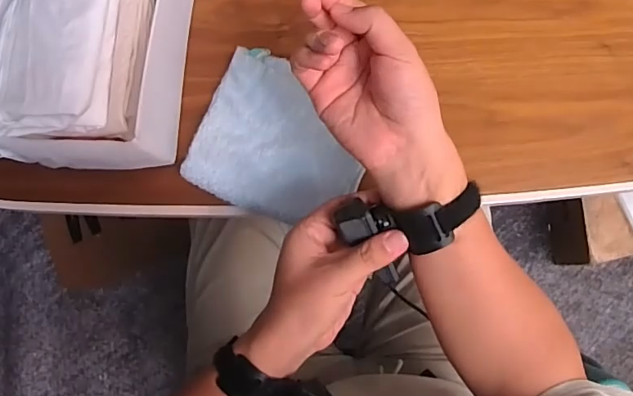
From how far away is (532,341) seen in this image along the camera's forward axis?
0.359 metres

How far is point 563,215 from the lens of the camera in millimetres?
1141

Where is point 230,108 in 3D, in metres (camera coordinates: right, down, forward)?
(-0.092, -0.092, 0.523)

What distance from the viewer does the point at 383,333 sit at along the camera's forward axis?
0.670 meters

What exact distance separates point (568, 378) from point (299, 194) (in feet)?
1.013

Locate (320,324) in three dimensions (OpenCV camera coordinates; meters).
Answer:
(0.001, 0.098, 0.380)

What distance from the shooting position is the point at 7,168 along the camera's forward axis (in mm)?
539

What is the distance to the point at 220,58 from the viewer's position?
54.7 cm

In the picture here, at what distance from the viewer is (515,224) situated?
1.254 metres

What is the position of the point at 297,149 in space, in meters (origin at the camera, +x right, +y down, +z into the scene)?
(-0.019, -0.050, 0.514)

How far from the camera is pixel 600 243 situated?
40.52 inches

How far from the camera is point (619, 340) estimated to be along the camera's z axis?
1.225m

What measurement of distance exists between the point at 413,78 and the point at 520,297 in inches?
7.31

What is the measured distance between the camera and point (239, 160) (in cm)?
51.4

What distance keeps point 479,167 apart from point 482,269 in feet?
0.654
